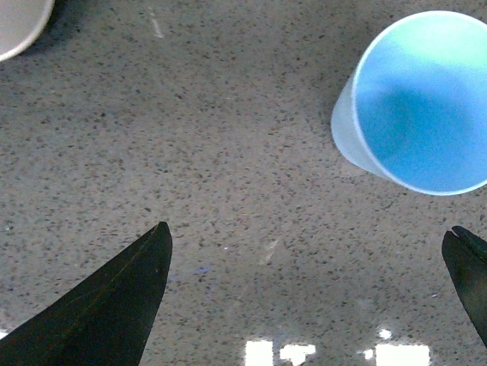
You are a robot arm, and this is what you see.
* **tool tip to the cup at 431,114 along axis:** 110 millimeters
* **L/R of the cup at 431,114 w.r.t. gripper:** Right
